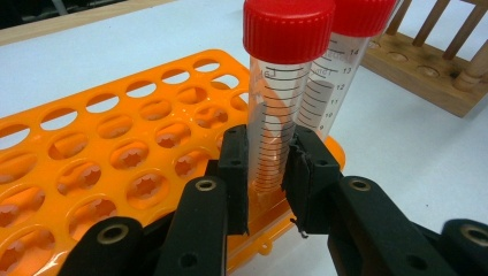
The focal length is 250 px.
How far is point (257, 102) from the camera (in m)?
0.07
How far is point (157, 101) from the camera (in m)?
0.14
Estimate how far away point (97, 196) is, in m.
0.10
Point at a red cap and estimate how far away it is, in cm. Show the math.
Pixel: (287, 24)
Opposite edges: (244, 32), (329, 32)
Span in pixels = 329 - 244 = 85 px
True span: about 1.6 cm
Distance from the camera = focal length * true span / span in pixels = 250 * 1.6 / 85 = 4.7 cm
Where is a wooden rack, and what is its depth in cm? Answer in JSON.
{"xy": [448, 79], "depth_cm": 21.9}
